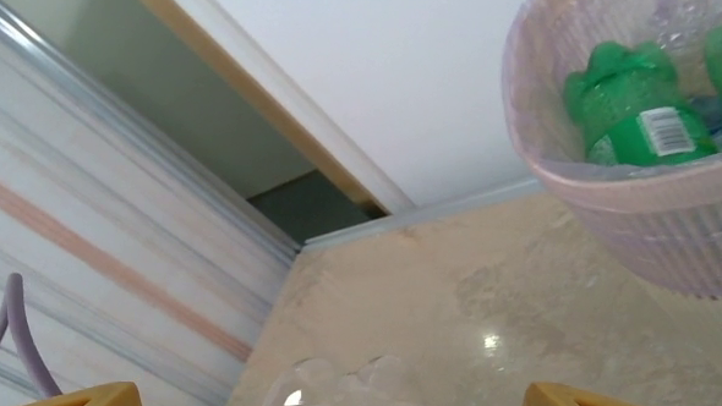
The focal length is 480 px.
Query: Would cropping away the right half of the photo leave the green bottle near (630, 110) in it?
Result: no
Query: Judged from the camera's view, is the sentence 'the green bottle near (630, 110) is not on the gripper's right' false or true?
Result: false
